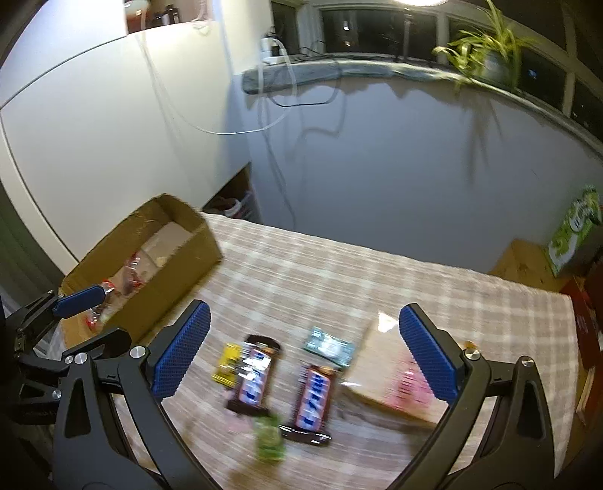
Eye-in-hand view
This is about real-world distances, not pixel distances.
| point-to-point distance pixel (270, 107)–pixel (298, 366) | 26.1 in |
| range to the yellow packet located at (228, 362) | 7.6 in |
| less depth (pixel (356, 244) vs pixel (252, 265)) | pixel (252, 265) |
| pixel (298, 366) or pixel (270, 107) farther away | pixel (270, 107) |
